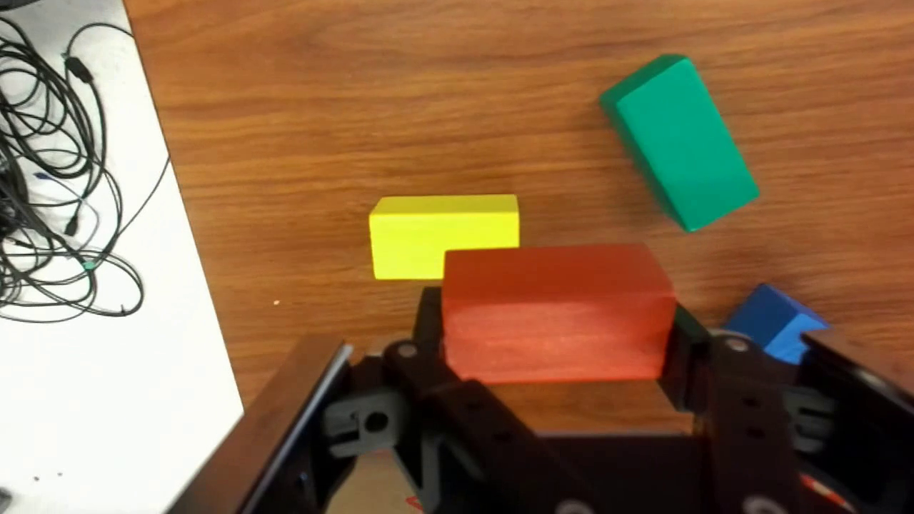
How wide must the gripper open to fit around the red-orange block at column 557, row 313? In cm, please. About 3.8 centimeters
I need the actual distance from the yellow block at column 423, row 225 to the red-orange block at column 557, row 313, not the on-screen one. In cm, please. About 8.5 centimeters
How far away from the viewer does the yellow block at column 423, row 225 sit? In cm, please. About 20.6 centimeters
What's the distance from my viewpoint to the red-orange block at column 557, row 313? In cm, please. About 13.6 centimeters
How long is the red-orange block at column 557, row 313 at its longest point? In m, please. About 0.061 meters
